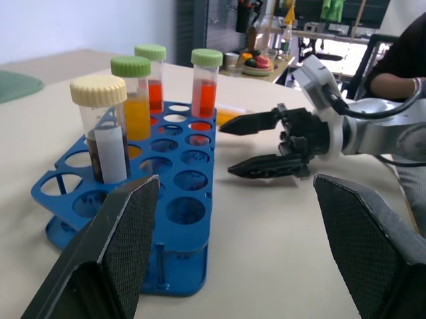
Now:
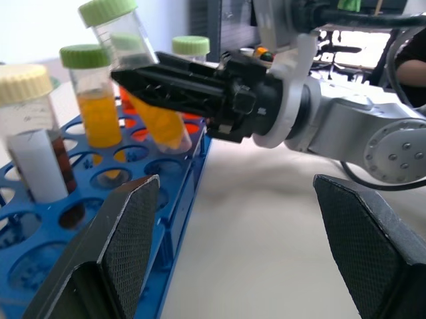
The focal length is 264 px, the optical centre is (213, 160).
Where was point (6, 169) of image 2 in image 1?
[61, 158]
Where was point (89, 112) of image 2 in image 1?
[129, 112]
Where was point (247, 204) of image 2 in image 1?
[251, 189]
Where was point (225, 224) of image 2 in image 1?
[236, 204]
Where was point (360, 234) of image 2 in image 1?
on the gripper
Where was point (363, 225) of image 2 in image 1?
on the gripper
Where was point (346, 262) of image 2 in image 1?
on the gripper
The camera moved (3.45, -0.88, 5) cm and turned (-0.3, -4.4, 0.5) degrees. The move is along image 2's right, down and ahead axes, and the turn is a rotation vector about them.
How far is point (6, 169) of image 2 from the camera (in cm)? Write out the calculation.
Same point in image 1: (61, 158)
Lens distortion: too large to triangulate
Depth by eye ≈ 18.5 cm
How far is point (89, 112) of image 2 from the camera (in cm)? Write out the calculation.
Same point in image 1: (129, 112)
Lens distortion: small
Without the rotation = (129, 112) rotated by (0.3, 4.4, -0.5) degrees = (150, 112)
Parallax in x = 150 - 89 = 61 px
Pixels from centre = 150 - 213 = -63 px
Depth = (focal length × move right - pixels from centre × move ahead) / parallax = (264 × 3.45 - (-63) × 5) / 61 = (910.8 - (-315)) / 61 = 1225.8 / 61 = 20.1 cm
